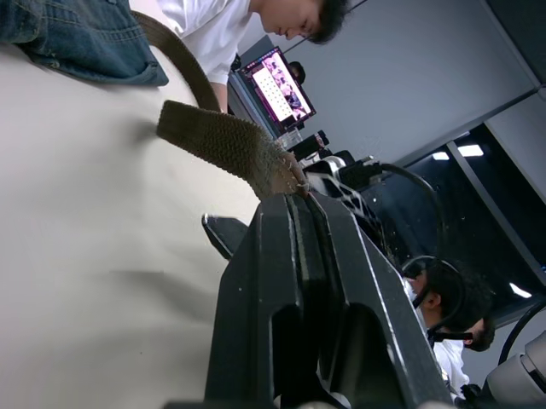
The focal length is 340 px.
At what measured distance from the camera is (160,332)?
0.584ft

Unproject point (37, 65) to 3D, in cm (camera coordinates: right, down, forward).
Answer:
(-14.7, -9.0, 21.1)

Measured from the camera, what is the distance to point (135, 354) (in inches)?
6.12

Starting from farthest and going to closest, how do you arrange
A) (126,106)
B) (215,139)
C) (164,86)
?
(164,86) → (126,106) → (215,139)

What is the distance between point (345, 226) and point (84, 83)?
0.251 meters

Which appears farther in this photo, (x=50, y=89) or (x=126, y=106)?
(x=126, y=106)

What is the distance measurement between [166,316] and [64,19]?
0.645 feet

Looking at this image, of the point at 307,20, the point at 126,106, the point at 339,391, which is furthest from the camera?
the point at 307,20

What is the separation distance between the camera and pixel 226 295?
62 millimetres

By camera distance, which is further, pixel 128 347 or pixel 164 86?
pixel 164 86

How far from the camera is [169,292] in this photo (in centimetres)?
20.1

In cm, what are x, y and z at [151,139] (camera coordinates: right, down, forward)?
(-10.3, -5.8, 29.3)

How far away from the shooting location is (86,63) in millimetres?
245

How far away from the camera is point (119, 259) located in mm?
178

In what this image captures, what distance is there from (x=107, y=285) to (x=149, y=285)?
1.17 inches

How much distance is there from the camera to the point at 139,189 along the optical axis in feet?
0.761

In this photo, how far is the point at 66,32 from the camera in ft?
0.706

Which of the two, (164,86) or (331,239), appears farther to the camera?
(164,86)

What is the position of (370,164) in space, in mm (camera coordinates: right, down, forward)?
(79, -32, 265)

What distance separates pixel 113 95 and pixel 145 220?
12.2 cm

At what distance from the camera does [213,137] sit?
0.197 meters

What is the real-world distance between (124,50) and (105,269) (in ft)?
0.773
